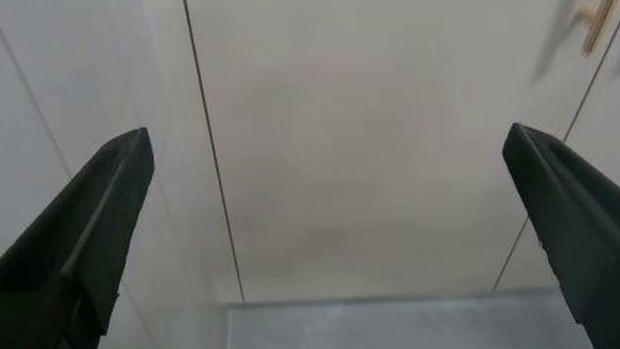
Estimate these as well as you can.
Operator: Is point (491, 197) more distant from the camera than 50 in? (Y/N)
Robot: N
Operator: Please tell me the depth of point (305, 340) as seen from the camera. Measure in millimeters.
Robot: 803
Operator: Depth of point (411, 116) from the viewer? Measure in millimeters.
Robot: 510
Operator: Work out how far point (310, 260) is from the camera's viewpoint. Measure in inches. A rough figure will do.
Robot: 27
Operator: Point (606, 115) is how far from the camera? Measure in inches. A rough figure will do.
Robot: 21
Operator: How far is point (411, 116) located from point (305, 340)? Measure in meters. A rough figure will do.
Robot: 0.46
